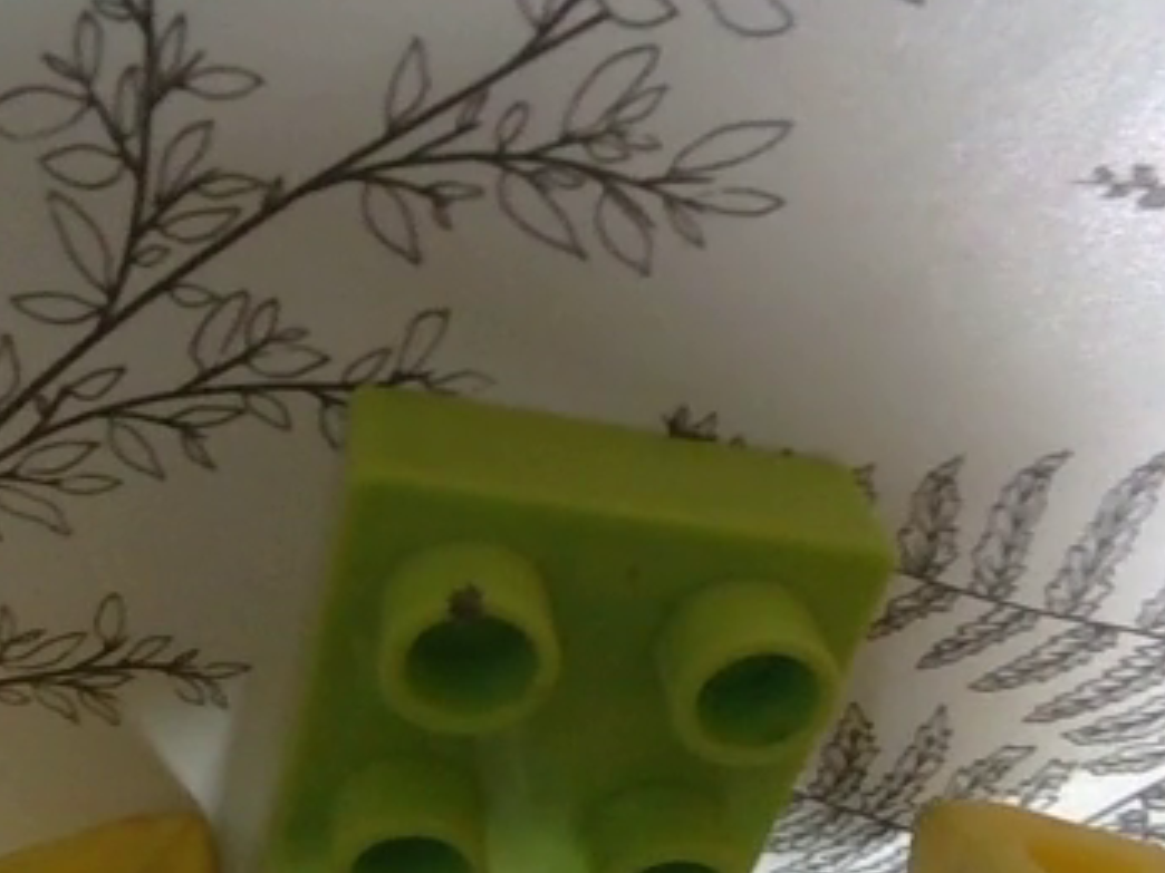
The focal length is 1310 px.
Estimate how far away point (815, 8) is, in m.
0.067
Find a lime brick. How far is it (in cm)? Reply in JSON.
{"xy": [544, 821], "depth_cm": 8.0}
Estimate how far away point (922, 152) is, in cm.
7.2
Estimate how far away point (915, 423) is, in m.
0.081
